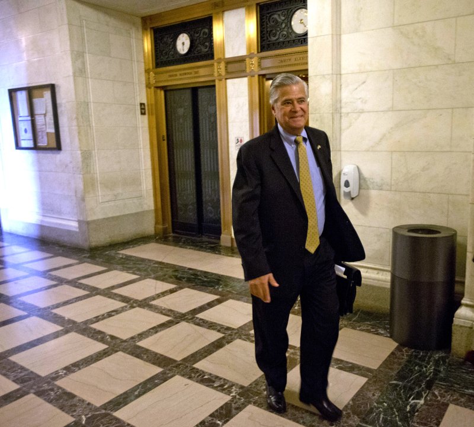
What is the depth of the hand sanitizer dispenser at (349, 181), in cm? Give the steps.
Opposite edges: (350, 164), (350, 199)
Physical span ≈ 27.6 cm
Apparent span = 199 - 164 = 35 px
Focal length ≈ 460 px
Distance from the camera = focal length × physical span / apparent span = 460 × 27.6 / 35 = 362.7 cm
